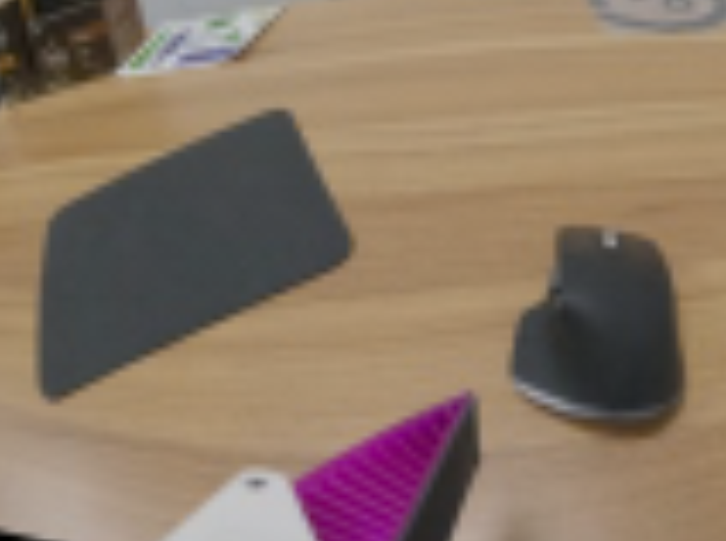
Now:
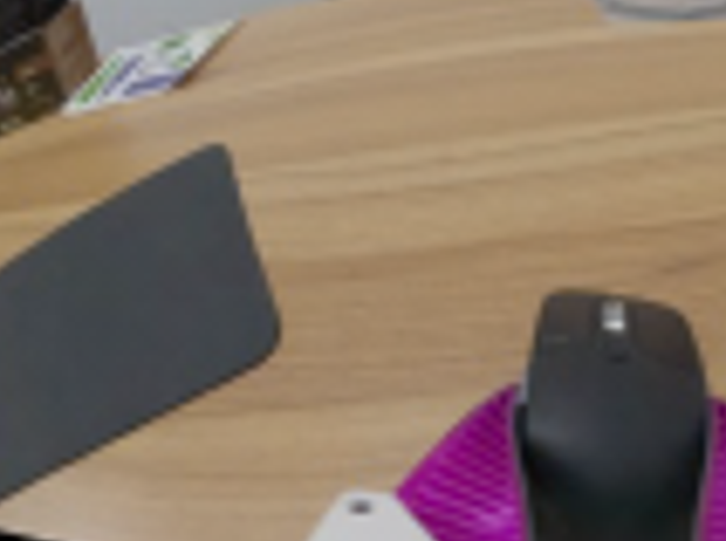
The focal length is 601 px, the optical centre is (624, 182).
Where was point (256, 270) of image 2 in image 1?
[330, 202]
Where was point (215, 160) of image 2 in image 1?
[281, 121]
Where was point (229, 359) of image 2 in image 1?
[310, 264]
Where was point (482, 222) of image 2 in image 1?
[507, 174]
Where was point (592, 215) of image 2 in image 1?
[588, 173]
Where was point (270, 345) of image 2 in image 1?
[345, 253]
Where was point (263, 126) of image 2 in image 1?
[321, 97]
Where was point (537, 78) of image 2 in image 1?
[547, 72]
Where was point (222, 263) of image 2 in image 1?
[299, 197]
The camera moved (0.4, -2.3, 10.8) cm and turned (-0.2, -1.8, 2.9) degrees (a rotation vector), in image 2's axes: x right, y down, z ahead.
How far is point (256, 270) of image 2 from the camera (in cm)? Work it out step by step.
In image 1: (330, 202)
Lens distortion: too large to triangulate
Depth by eye ~ 25.7 cm
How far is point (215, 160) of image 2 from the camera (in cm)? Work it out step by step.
In image 1: (281, 121)
Lens distortion: too large to triangulate
Depth by eye ~ 32.9 cm
